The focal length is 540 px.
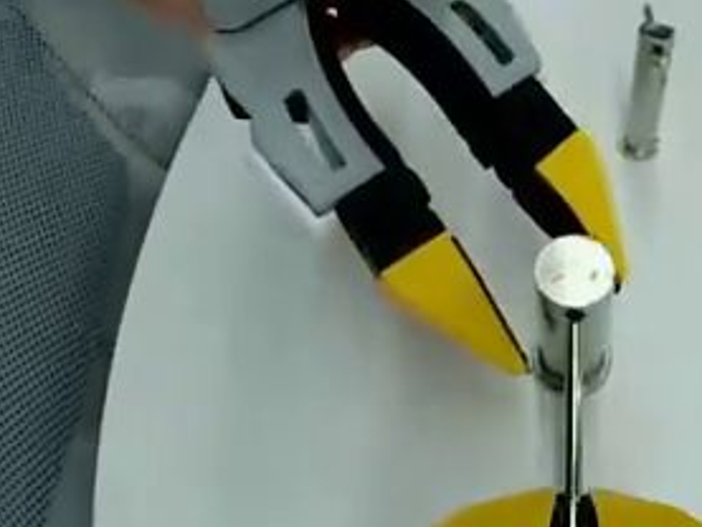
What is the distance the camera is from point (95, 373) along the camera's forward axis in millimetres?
292

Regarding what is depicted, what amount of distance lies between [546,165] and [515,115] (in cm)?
1.7

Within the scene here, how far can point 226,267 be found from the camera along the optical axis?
0.24 m

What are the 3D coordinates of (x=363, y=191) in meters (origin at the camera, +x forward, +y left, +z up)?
(0.138, -0.003, 0.018)

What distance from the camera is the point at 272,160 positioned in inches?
5.51

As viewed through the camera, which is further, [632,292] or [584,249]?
[632,292]

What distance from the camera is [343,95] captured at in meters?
0.14

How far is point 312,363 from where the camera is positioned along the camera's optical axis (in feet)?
0.65

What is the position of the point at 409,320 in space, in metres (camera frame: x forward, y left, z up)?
(0.195, -0.021, -0.021)

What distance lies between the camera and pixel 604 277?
11.2cm

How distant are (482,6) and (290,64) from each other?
2.38 inches

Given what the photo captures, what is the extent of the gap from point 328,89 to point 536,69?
0.201ft

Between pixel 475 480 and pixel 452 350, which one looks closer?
pixel 475 480

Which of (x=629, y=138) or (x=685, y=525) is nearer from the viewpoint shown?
(x=685, y=525)

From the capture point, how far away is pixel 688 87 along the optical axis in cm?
20.8

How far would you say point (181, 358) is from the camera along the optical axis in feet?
0.72

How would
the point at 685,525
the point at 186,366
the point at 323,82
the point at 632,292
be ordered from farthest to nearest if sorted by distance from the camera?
the point at 186,366 → the point at 632,292 → the point at 323,82 → the point at 685,525

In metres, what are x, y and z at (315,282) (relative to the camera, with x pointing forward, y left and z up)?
(0.217, 0.015, -0.008)

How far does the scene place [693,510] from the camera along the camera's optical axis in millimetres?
127

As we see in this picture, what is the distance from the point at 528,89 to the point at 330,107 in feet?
0.19

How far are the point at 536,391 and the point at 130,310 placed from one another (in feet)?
0.61

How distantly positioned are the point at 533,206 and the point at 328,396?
9.8 centimetres

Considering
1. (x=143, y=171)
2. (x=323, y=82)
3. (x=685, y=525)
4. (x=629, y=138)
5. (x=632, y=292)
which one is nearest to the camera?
(x=685, y=525)
